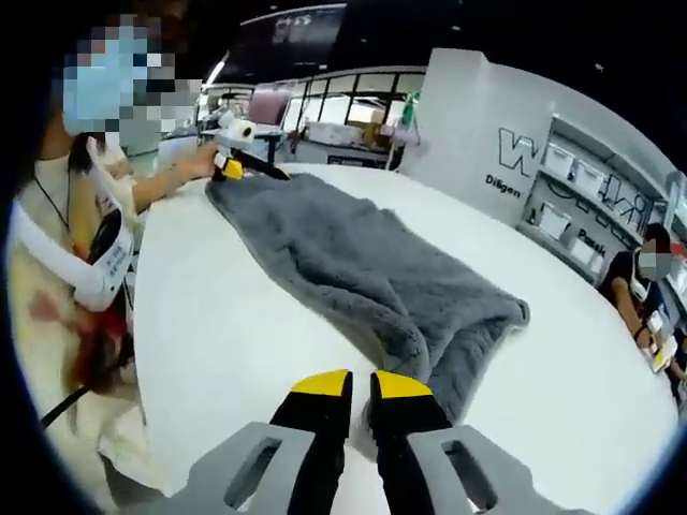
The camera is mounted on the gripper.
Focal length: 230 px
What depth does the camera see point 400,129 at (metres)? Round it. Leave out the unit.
2.1

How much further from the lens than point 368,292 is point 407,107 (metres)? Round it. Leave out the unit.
1.9

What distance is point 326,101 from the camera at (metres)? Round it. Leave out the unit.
4.3

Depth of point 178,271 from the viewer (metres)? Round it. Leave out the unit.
0.2

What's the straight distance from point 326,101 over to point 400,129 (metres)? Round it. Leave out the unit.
3.5

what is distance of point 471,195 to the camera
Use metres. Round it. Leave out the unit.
2.4

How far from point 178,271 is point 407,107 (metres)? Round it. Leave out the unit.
2.8

